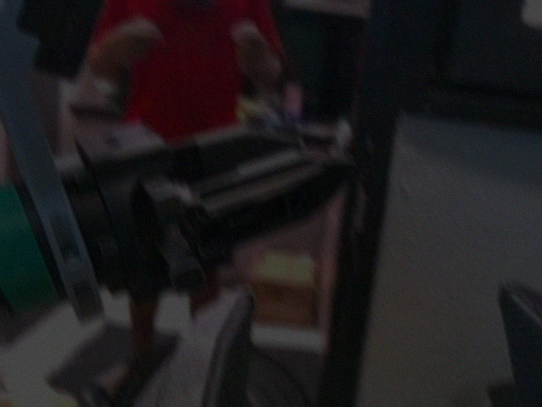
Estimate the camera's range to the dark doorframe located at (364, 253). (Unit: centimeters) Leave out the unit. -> 54.6
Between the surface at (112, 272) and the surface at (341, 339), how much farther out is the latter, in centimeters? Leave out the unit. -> 35.1
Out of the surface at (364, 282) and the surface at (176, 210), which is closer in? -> surface at (176, 210)
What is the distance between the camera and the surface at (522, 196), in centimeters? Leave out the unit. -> 52.4
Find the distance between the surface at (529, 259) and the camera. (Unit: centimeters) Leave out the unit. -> 53.9
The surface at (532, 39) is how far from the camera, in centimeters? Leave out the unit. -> 50.9
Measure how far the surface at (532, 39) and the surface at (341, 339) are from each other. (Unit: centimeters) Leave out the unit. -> 32.8
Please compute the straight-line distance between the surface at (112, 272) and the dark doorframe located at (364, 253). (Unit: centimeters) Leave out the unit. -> 36.8
